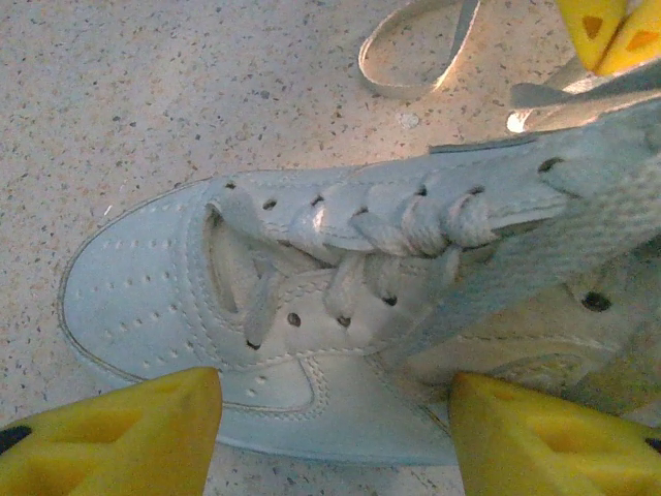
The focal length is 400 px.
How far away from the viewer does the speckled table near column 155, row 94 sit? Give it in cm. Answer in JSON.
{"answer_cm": 21.0}
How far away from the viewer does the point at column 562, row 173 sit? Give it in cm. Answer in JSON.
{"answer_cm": 6.0}
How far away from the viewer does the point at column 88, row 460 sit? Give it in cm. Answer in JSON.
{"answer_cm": 5.9}
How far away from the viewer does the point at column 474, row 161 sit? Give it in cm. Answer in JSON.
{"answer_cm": 7.8}
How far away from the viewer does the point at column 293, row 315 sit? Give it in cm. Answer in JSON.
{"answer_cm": 10.0}
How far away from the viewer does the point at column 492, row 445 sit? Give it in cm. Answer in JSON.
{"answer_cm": 7.1}
